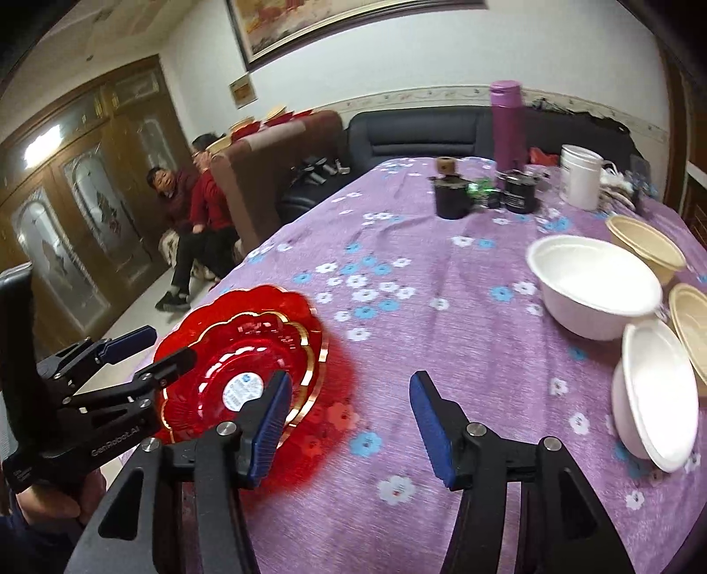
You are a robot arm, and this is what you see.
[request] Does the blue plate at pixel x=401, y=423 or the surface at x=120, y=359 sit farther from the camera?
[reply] No blue plate in view, so I can't say.
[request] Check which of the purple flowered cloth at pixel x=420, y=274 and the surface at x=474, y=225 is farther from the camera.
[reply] The surface at x=474, y=225
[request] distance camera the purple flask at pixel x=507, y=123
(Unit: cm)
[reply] 33.7 cm
